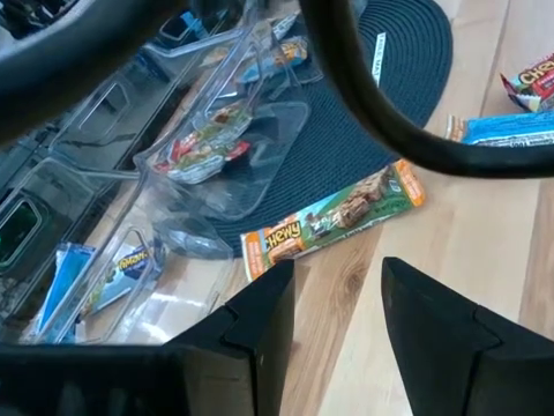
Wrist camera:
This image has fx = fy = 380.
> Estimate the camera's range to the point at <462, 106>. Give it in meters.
It's about 0.267 m away.
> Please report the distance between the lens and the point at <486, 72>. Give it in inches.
The depth is 10.7 in.
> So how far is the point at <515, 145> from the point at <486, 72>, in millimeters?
About 94 mm, straight-line.
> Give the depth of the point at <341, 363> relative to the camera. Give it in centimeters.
About 21.3 cm.
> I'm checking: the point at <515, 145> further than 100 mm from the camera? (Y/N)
Y
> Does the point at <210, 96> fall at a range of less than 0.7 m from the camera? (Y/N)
Y
